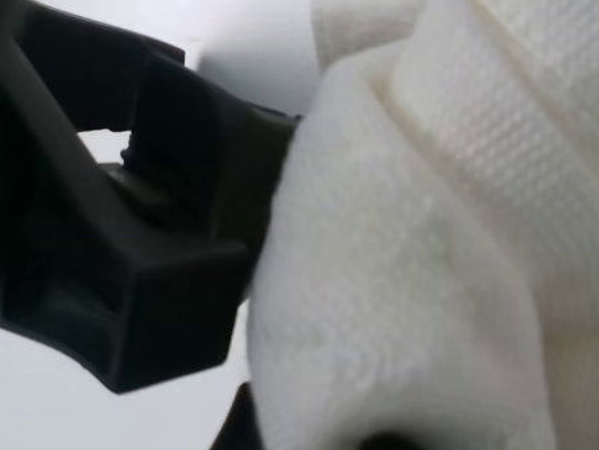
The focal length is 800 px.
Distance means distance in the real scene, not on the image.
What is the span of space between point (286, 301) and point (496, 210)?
27mm

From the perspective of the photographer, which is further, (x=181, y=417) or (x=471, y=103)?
(x=181, y=417)

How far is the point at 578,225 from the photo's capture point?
3.91 inches

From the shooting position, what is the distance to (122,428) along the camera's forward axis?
279mm

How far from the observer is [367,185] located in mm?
91

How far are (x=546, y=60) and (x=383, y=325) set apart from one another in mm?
38

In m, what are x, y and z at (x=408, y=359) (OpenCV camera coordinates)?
(0.012, 0.014, 0.086)

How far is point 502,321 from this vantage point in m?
0.093

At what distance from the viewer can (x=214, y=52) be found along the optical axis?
0.731ft

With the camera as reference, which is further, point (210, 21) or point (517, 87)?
point (210, 21)

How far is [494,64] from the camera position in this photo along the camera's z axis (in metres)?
0.096

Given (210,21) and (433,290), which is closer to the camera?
(433,290)

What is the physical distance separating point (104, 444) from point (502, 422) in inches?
8.79

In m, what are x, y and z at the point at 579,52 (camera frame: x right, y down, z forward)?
(0.033, -0.021, 0.096)

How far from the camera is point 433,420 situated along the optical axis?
89 mm

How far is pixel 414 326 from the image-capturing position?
0.087 m

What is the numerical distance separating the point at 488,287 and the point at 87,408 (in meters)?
0.232

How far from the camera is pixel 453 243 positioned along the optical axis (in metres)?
0.091

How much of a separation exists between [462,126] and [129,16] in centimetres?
17.2

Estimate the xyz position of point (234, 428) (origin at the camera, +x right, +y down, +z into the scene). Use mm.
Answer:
(-8, 25, 101)

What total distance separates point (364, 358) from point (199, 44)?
158 mm
